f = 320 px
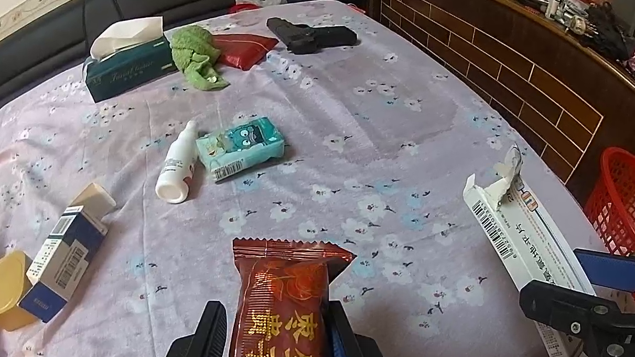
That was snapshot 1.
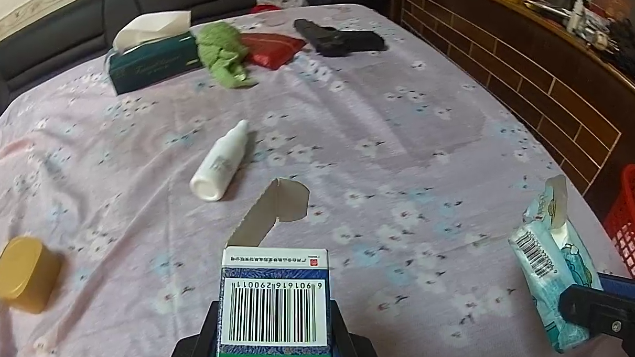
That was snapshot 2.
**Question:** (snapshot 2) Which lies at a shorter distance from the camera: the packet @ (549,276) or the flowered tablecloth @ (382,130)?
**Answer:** The packet sits closer.

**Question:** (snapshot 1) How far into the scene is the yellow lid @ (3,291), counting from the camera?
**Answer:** It's about 204 millimetres away.

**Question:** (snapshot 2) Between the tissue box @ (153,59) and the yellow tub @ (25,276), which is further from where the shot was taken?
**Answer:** The more distant is the tissue box.

